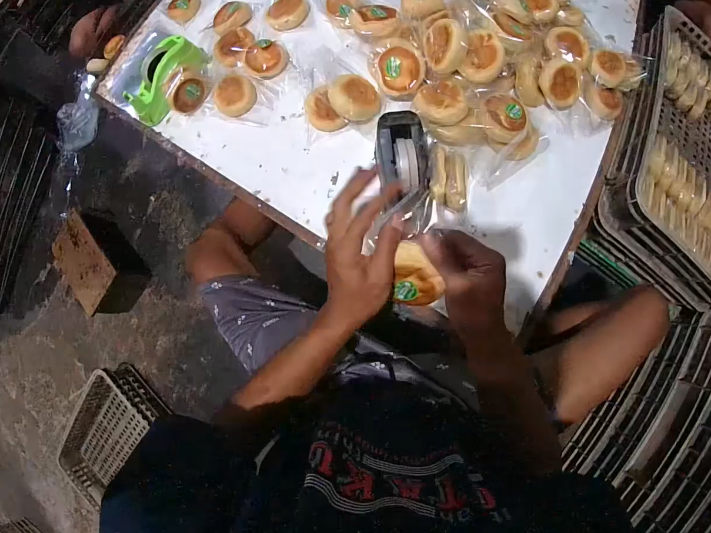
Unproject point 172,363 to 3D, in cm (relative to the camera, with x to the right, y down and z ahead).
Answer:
(-50.7, 27.9, 89.3)

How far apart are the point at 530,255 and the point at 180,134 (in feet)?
2.35

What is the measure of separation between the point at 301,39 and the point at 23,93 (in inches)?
46.36

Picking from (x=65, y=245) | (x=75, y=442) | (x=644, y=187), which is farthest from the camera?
(x=75, y=442)

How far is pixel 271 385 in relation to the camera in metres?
0.38

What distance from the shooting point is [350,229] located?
0.35 meters

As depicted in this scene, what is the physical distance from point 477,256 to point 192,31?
2.591 ft

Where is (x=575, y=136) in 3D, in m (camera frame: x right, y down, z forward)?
(0.414, -0.234, 0.553)

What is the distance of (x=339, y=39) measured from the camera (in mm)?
602

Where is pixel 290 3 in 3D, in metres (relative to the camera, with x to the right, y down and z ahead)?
(-0.131, -0.544, 0.597)

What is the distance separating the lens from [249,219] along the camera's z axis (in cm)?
67.5

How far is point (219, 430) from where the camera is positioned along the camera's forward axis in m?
0.91

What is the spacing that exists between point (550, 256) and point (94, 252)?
101.3cm

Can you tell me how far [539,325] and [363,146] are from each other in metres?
0.43

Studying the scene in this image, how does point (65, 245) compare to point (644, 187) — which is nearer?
point (644, 187)

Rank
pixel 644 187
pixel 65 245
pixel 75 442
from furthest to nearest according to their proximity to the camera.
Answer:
pixel 75 442 → pixel 65 245 → pixel 644 187

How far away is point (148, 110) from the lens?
0.61 meters

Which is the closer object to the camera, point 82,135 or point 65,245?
point 65,245

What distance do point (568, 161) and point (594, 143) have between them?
7.4 cm

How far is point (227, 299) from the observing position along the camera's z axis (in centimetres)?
58.0

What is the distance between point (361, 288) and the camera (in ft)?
1.13

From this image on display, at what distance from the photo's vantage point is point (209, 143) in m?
0.65

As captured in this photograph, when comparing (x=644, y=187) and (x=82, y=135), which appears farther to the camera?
(x=82, y=135)
